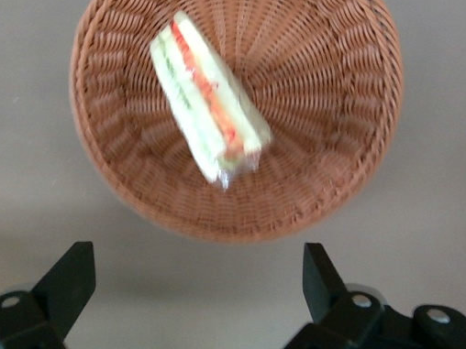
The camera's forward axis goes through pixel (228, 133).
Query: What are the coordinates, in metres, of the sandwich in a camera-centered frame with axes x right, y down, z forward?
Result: (-0.015, -0.021, 0.269)
